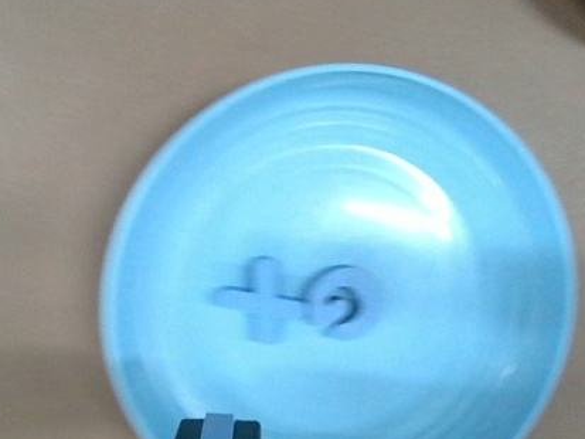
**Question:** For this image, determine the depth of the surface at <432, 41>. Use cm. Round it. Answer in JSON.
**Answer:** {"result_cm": 26}

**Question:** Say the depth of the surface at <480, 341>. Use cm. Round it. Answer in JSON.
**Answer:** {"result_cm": 25}

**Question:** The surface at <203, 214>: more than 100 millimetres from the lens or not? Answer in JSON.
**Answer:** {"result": true}

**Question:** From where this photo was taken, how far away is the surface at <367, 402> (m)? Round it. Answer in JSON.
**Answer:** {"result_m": 0.25}

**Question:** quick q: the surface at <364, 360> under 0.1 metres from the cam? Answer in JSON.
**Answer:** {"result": false}

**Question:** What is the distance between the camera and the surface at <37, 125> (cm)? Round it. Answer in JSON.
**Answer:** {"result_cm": 23}

